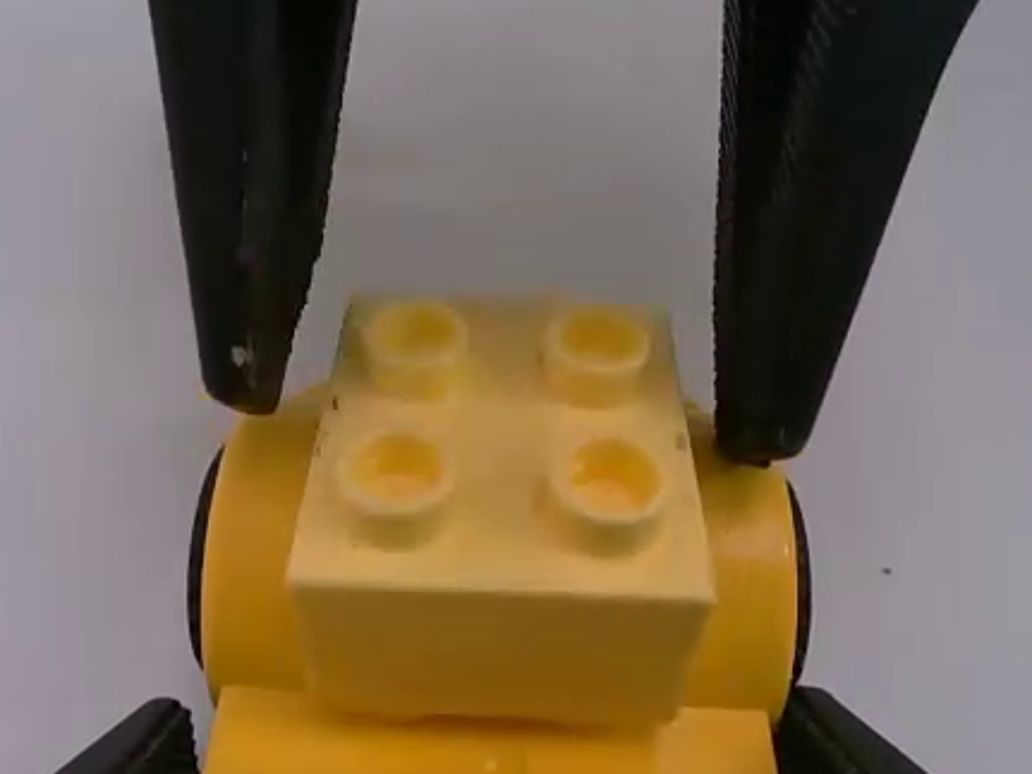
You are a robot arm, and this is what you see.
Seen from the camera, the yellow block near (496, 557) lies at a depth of 2.9 in.
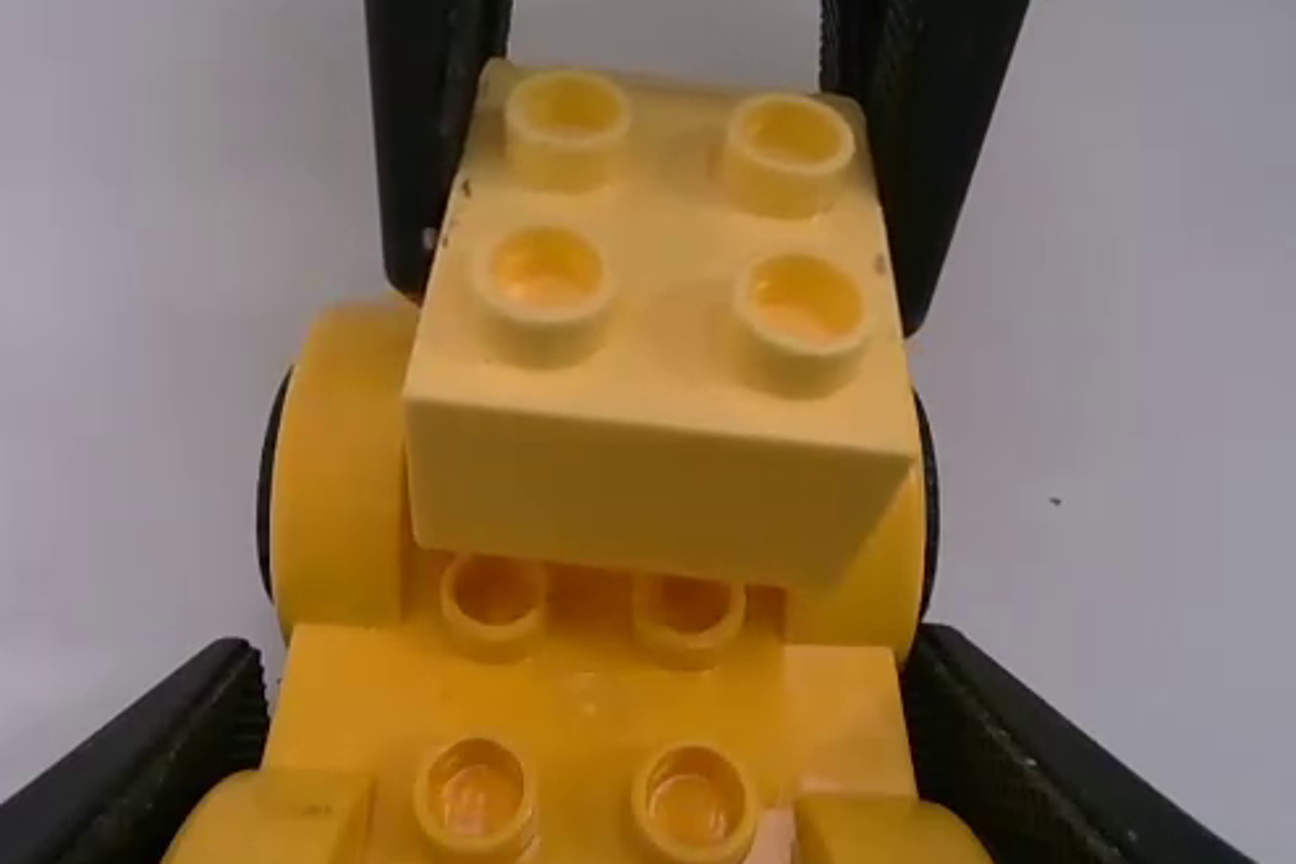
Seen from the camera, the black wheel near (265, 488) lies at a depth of 3.6 in.
